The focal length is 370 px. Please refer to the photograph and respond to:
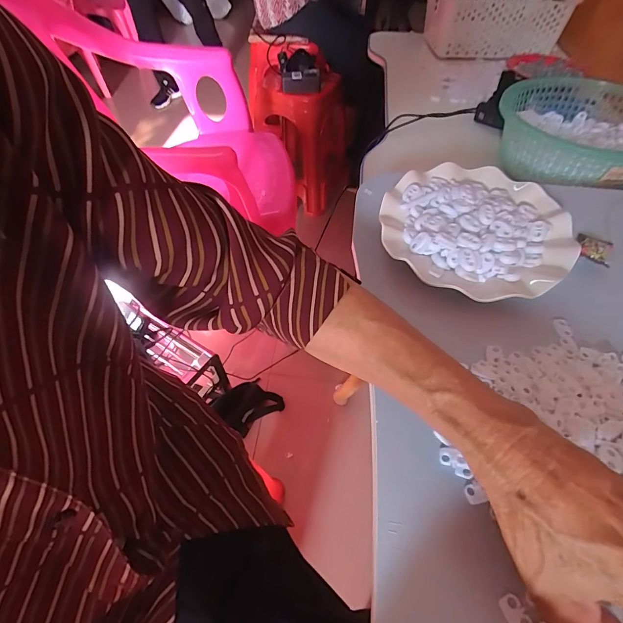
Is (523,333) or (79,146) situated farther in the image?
(523,333)

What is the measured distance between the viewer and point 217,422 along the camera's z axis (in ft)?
1.341

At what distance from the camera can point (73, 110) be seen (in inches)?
7.10

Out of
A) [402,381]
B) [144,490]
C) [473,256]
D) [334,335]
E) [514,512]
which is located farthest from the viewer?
[473,256]

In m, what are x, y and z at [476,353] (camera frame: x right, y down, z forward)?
(0.136, 0.035, 0.302)

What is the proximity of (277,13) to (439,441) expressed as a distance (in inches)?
95.67

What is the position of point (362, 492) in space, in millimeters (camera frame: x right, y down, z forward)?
(122, 432, 878)

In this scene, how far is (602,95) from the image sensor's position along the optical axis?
0.543 metres

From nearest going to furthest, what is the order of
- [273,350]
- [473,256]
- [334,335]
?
[334,335] < [473,256] < [273,350]

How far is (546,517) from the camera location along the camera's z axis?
17.4cm

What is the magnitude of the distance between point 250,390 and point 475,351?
0.830 meters

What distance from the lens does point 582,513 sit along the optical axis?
170 millimetres

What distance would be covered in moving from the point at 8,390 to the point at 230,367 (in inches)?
35.49

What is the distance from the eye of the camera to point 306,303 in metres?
0.269

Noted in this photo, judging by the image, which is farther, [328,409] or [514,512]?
[328,409]

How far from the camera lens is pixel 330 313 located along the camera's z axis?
255 mm

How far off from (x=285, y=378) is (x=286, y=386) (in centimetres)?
3.0

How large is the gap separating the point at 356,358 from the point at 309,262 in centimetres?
8.1

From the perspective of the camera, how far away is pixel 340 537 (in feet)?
2.747

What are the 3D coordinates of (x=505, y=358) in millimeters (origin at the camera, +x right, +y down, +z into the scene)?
(157, 38, 299)

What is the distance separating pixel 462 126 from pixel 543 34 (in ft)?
0.904

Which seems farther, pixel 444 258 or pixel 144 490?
pixel 444 258

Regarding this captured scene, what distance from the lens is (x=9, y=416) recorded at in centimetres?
19.2
